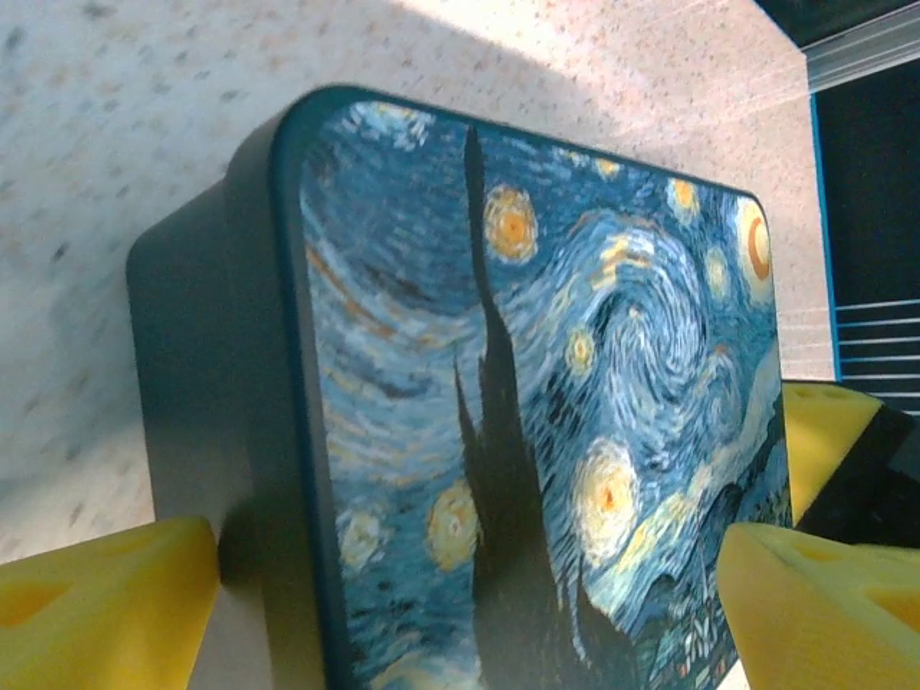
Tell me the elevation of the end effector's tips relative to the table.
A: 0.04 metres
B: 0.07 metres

B

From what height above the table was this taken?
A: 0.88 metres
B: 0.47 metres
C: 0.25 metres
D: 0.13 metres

D

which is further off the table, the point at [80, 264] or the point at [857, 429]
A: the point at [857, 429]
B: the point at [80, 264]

A

